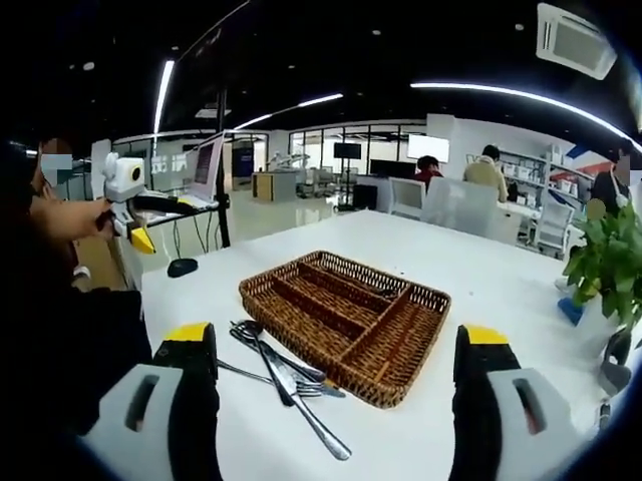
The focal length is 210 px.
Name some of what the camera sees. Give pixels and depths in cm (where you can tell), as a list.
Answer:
- potted green plant (607, 266)
- white table (522, 291)
- brown wicker tray (346, 321): 32.4 cm

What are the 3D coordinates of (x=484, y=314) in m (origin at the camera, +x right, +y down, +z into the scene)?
(0.351, 0.187, 0.371)

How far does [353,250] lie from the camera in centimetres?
69.8

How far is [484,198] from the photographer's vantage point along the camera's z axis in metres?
0.977

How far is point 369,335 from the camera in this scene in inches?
11.74

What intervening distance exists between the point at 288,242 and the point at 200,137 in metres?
6.729

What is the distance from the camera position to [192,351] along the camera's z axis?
68 millimetres

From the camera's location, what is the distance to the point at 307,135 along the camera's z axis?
574.8 cm

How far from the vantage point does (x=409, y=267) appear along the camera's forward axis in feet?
1.941

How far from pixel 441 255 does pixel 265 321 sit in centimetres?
61.4

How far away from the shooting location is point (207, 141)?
0.706 metres

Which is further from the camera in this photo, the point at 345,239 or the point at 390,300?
the point at 345,239

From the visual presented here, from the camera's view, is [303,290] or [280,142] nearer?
[303,290]

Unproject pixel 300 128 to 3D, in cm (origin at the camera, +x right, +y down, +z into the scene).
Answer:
(-93.6, -308.9, 565.1)

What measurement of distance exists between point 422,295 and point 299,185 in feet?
18.492

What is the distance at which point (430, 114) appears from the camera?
4.268 metres

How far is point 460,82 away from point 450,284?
3.708 m

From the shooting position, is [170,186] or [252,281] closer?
[252,281]
